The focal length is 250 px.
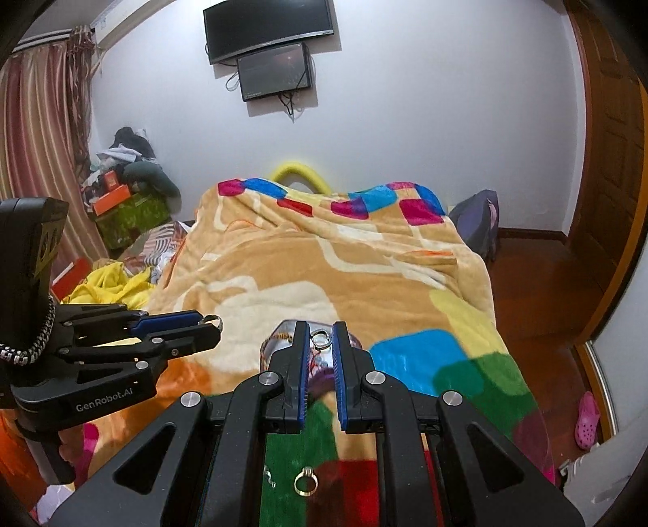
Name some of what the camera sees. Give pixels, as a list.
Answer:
- gold ring (304, 485)
- smaller ring (320, 339)

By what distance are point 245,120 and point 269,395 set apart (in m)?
1.568

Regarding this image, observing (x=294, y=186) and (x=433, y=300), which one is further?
(x=294, y=186)

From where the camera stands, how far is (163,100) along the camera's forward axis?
3.908 ft

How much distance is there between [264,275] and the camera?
1.246ft

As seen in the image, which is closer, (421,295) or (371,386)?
(371,386)

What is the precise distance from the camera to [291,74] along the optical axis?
102.1 centimetres

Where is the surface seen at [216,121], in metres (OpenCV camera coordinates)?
(-0.622, -0.922, 1.281)

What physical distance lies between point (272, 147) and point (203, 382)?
55.63 inches

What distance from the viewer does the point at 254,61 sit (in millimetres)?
982

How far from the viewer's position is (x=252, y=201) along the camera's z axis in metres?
0.678

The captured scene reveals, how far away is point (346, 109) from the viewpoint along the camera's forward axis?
1164mm

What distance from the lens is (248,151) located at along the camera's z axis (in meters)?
1.388

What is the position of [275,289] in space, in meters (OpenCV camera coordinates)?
(-0.059, 0.030, 0.362)

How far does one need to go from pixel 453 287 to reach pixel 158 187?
183.0 cm

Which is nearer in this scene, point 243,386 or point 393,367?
point 243,386

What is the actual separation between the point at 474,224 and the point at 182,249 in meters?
1.343

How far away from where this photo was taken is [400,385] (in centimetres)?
7.4
